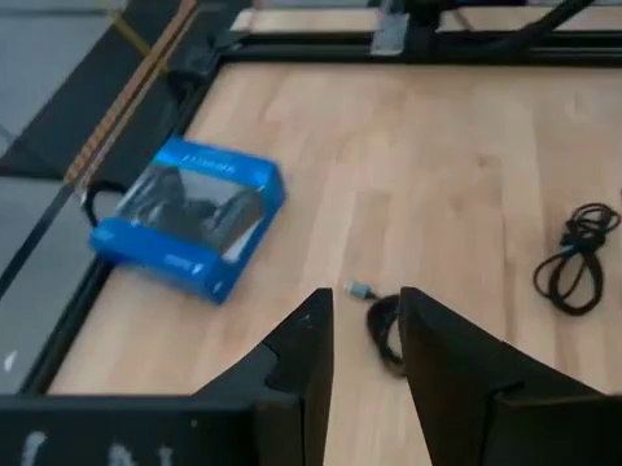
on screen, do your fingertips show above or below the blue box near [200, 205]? Below
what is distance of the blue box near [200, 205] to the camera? 0.511 m
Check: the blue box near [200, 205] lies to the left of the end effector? Yes
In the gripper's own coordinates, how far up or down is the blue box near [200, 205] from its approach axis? Down 0.083 m
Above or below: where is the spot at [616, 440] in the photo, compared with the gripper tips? Below
